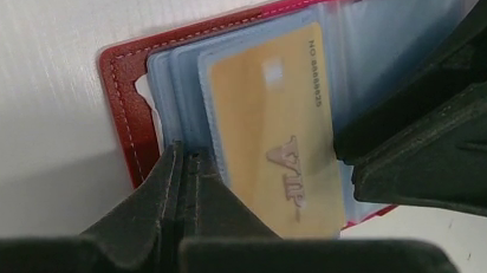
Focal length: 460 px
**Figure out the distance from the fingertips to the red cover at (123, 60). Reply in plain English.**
Looks like 38 mm.

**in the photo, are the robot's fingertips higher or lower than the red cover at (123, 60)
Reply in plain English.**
In the photo, the robot's fingertips appear lower than the red cover at (123, 60).

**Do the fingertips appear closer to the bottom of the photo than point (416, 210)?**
No.

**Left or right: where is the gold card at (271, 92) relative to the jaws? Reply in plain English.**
Right for the gold card.

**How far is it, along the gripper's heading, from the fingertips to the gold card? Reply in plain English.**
That'd be 20 mm.

